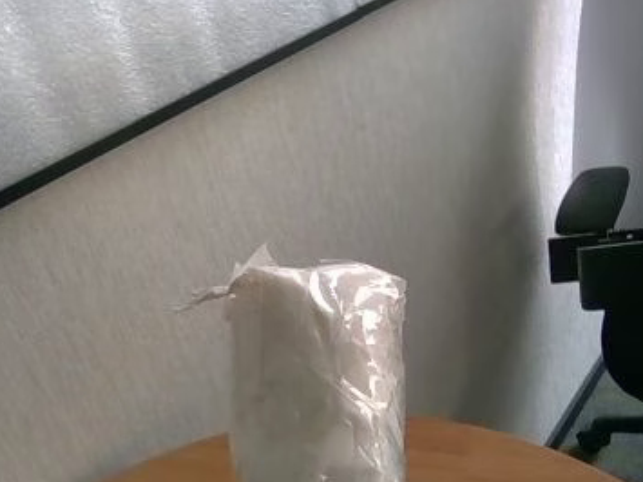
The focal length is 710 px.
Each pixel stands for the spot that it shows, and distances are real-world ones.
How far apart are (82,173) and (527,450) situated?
398 mm

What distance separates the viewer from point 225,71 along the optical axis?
0.652 m

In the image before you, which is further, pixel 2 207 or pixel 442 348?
pixel 442 348

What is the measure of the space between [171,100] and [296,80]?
19.1 cm

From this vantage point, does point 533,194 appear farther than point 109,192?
Yes

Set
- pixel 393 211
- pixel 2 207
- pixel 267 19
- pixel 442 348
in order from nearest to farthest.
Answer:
pixel 2 207 < pixel 267 19 < pixel 393 211 < pixel 442 348

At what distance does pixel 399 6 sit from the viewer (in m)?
0.898

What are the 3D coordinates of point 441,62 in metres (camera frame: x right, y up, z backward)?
(0.159, 0.236, -0.991)

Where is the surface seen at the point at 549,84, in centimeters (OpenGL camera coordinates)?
(39.6, 26.9, -129.5)

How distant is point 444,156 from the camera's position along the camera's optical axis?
3.371 ft

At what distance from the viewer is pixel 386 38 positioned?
0.886 meters

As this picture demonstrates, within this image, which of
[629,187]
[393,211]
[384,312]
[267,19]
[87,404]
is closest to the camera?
[384,312]

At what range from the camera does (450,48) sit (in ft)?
3.311

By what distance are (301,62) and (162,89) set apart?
20.9 cm

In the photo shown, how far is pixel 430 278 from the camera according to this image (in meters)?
1.025

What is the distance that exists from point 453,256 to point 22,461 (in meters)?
0.707

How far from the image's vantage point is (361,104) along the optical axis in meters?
0.856

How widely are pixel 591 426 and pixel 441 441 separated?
105.8cm

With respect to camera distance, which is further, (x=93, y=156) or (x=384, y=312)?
(x=93, y=156)

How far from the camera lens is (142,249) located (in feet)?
2.035

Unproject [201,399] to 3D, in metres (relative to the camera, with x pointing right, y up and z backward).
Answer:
(-0.118, -0.157, -0.689)

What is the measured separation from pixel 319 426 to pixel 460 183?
950mm

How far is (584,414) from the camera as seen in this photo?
5.053ft
